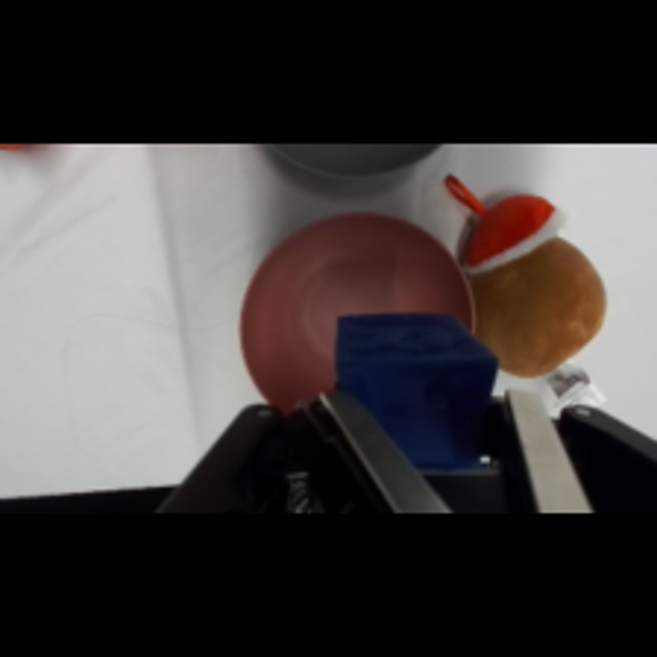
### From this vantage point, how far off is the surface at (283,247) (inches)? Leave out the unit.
9.6

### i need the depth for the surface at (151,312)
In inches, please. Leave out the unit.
12.0

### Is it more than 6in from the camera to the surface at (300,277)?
Yep.

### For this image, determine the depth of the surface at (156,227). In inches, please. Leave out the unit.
11.3

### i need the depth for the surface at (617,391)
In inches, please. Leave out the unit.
13.7

